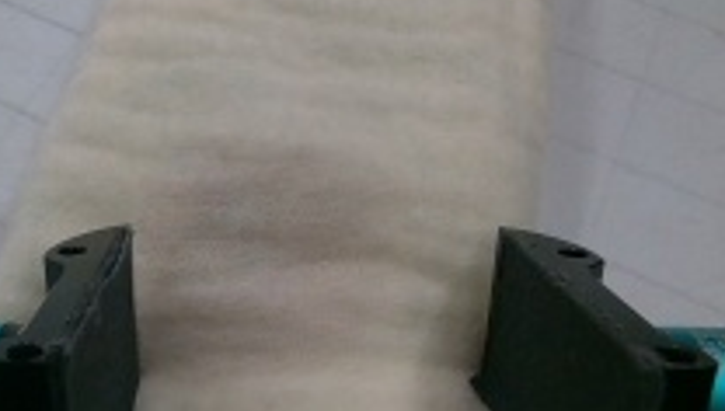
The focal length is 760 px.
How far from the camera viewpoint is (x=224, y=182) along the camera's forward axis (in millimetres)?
101

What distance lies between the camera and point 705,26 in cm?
16.0

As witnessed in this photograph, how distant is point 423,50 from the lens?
0.452ft

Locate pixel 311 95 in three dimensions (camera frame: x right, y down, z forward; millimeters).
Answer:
(-8, -16, 110)

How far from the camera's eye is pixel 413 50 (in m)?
0.137

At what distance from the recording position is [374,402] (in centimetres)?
9.0

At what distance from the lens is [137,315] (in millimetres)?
92

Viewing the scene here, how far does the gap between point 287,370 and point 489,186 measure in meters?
0.038

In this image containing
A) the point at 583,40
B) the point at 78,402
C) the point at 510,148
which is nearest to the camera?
the point at 78,402

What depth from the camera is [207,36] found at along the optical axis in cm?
12.3

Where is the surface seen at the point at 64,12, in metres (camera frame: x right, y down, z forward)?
(-0.056, -0.036, 0.137)

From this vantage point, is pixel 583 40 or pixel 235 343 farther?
pixel 583 40

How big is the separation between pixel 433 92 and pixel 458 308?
0.047 m

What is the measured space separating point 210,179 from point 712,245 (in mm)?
85

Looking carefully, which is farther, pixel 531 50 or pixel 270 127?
pixel 531 50

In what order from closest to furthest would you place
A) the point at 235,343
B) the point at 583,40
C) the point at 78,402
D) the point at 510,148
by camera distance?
1. the point at 78,402
2. the point at 235,343
3. the point at 510,148
4. the point at 583,40

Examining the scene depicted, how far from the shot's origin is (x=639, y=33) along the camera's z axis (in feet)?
0.513

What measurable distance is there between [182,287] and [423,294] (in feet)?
0.100

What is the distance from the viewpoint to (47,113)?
0.411 ft

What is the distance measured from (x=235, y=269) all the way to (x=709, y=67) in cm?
10.5

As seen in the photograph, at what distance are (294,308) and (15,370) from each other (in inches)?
1.56

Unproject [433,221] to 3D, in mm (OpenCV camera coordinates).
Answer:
(9, 2, 102)

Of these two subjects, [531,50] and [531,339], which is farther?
[531,50]
